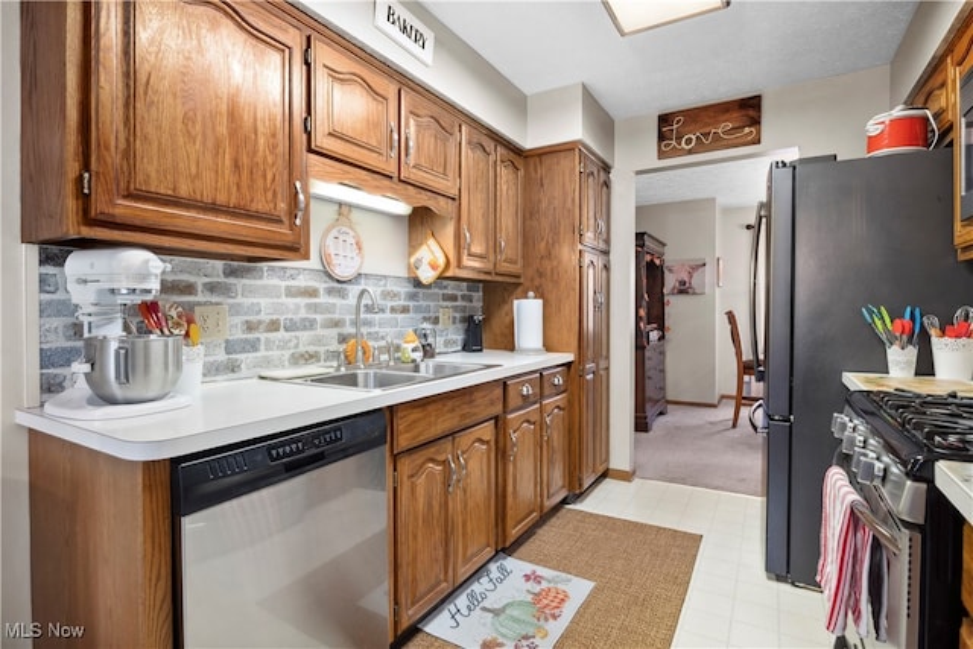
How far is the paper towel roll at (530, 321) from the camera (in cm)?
292.0
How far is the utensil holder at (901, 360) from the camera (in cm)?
182.7
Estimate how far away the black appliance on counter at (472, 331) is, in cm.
302.0
